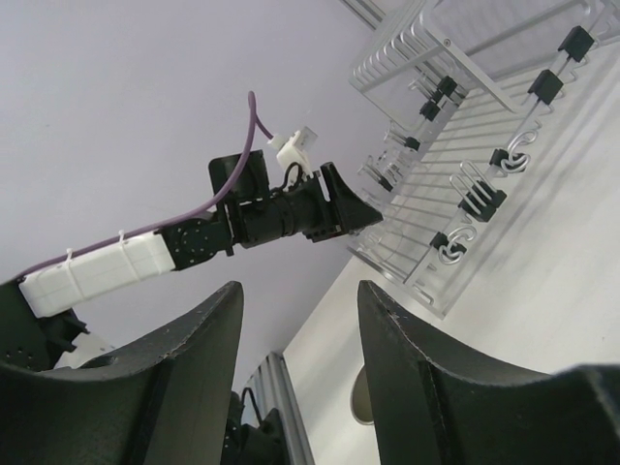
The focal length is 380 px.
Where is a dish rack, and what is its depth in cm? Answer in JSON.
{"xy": [477, 131], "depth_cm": 65.9}
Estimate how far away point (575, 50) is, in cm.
43.9
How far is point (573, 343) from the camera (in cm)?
31.3
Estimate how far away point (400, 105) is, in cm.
72.5
